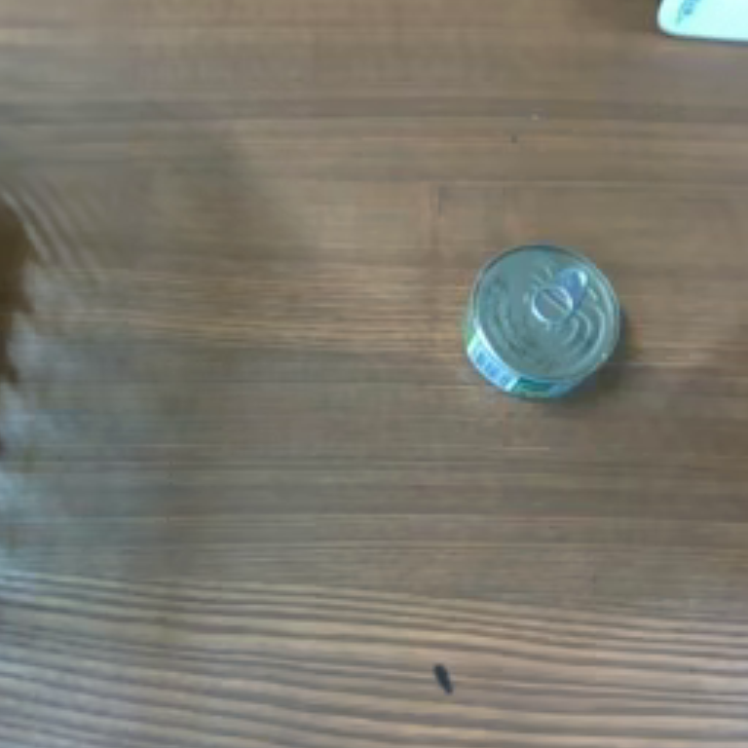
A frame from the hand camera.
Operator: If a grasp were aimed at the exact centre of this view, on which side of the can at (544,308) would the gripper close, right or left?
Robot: Left.
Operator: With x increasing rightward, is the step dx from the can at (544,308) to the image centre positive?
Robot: No.
